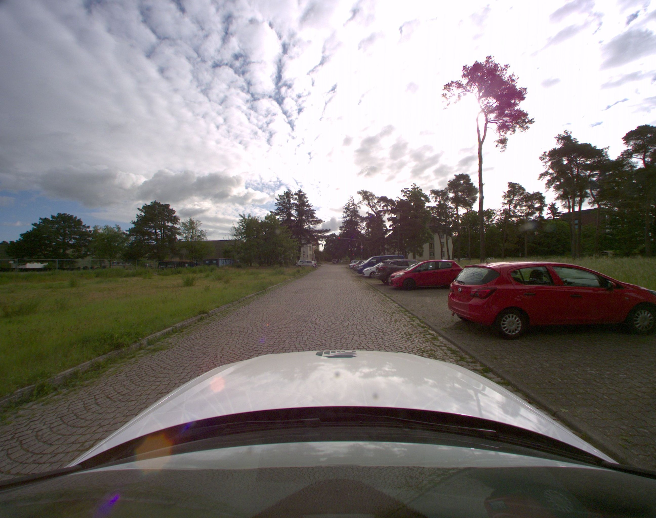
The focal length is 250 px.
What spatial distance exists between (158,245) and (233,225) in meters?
31.2

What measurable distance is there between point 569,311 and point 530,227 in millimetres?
68949

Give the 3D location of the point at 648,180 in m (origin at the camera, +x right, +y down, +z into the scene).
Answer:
(44.58, -10.77, 34.66)

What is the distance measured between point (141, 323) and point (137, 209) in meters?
79.8

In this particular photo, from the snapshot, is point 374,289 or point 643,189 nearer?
point 374,289

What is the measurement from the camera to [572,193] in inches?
1463

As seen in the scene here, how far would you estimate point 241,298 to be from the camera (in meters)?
10.2

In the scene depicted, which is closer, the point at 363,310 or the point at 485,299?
the point at 485,299

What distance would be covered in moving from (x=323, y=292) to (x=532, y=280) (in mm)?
7997

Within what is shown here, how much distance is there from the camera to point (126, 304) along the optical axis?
8.62 m

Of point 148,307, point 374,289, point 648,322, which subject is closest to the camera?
point 648,322

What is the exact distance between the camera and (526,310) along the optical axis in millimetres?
4745

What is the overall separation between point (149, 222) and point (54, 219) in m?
30.7

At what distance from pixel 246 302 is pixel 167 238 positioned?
231ft

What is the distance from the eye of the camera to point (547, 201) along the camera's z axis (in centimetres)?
6121

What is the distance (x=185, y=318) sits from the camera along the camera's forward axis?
655 centimetres

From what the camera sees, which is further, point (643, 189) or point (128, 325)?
point (643, 189)

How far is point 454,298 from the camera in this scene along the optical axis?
19.1 ft

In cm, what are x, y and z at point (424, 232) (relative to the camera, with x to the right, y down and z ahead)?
(2113, -565, 5627)

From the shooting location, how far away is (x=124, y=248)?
73252 millimetres

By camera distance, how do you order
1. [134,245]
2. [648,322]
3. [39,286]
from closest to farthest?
1. [648,322]
2. [39,286]
3. [134,245]

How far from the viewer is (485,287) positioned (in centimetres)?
486

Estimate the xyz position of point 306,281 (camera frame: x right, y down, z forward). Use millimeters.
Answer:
(-1910, 1759, 18001)
